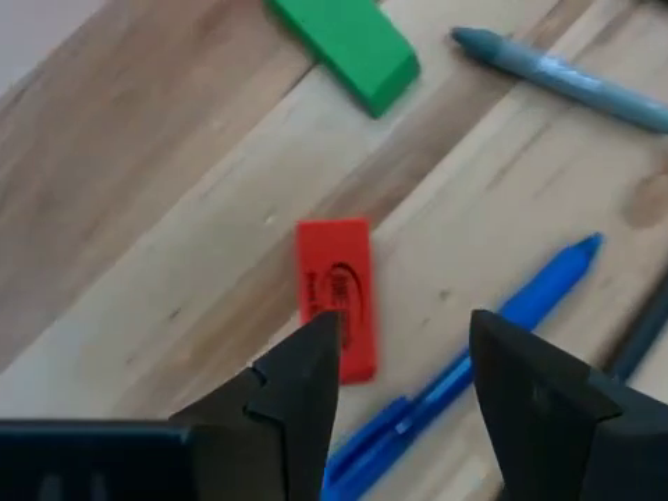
Prompt: Suppose the picture is shown in a mirror. Does the grey crayon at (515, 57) then appear on the right?
Response: no

Prompt: To centre the grey crayon, which direction would be productive to pan, left or right?
Response: right

Prompt: If the image is read out row by row starting from the top, is the red eraser at (336, 290) reached after the grey crayon?
Response: yes

Prompt: If a gradient fades the image to black at its bottom edge, which of the red eraser at (336, 290) or the grey crayon would be dimmed more?
Response: the red eraser

